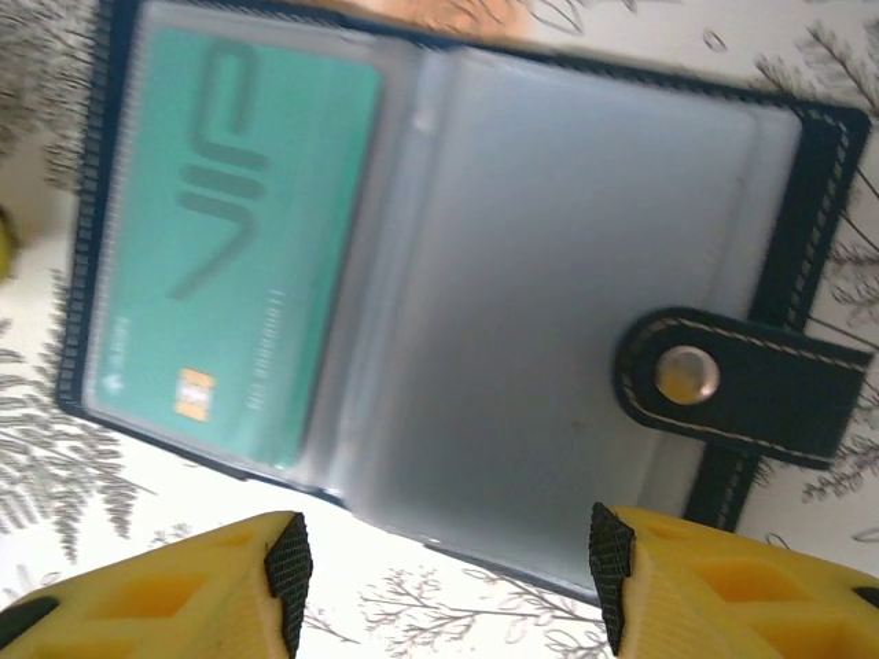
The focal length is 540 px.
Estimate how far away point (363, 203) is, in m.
0.12
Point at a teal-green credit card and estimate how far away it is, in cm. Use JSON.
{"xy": [245, 136], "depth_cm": 11.1}
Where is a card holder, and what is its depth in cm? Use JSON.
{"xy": [426, 342], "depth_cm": 11.7}
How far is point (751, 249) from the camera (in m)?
0.10
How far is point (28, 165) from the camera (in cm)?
13.6
